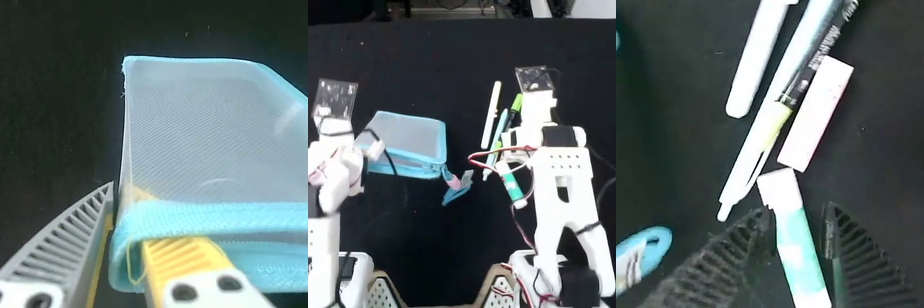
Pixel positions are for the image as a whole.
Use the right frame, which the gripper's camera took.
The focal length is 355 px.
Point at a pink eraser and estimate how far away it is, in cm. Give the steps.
Position in the image: (814, 110)
Opposite edges: (790, 166), (840, 60)
Span in pixels = sqrt((840 - 790)^2 + (166 - 60)^2) = 117 px
Actual span: about 6.1 cm
Distance from the camera = focal length * actual span / span in pixels = 355 * 6.1 / 117 = 18.5 cm
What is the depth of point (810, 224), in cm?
20.3
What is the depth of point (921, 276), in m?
0.206
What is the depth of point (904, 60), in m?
0.196
